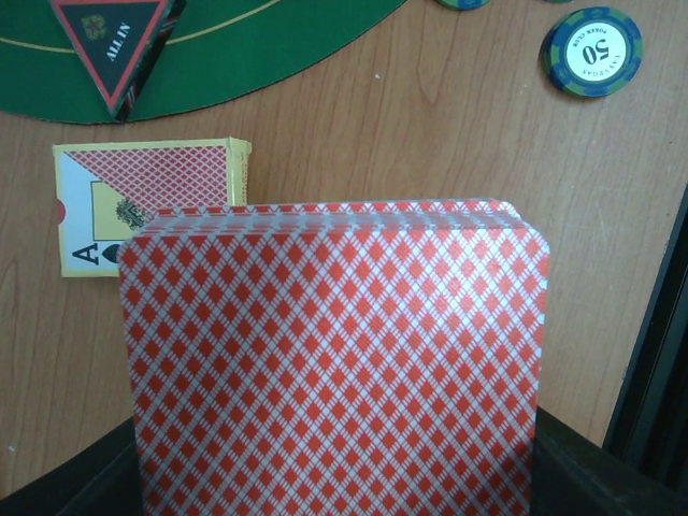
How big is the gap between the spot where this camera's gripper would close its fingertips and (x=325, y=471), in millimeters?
29

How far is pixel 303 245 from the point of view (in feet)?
0.198

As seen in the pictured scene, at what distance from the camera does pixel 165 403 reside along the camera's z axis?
6.3 cm

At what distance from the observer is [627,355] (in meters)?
0.203

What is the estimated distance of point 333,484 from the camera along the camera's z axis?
6.7 centimetres

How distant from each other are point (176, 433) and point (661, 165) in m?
0.231

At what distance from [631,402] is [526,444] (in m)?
0.212

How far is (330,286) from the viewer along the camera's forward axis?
0.202 ft

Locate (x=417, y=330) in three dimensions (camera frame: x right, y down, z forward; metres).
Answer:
(0.012, 0.011, 0.063)

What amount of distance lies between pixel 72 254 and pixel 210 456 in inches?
7.11

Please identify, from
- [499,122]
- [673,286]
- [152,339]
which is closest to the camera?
[152,339]

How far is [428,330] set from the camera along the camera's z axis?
63 millimetres

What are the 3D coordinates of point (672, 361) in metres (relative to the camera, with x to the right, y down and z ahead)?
(0.178, 0.054, 0.223)

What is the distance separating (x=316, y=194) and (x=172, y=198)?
0.069 meters

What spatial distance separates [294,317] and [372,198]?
15.4 cm

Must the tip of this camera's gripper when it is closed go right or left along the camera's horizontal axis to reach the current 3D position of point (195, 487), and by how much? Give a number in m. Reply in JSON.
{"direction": "left", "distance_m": 0.024}

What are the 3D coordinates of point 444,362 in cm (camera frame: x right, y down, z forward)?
(1.6, 1.6, 6.4)

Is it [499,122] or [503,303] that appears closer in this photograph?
[503,303]

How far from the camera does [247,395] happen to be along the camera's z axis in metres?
0.064

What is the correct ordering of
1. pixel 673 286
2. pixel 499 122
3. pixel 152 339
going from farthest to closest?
pixel 673 286 → pixel 499 122 → pixel 152 339

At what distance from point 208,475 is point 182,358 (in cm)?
2.0

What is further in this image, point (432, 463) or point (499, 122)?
point (499, 122)

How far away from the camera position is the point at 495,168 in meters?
0.203

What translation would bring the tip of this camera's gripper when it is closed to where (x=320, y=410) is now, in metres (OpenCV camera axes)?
(-0.004, -0.011, -0.031)

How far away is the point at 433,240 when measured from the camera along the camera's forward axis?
0.061 metres

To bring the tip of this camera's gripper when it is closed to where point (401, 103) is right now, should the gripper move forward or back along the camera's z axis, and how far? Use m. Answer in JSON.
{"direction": "forward", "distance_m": 0.109}

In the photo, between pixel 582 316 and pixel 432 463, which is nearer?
pixel 432 463
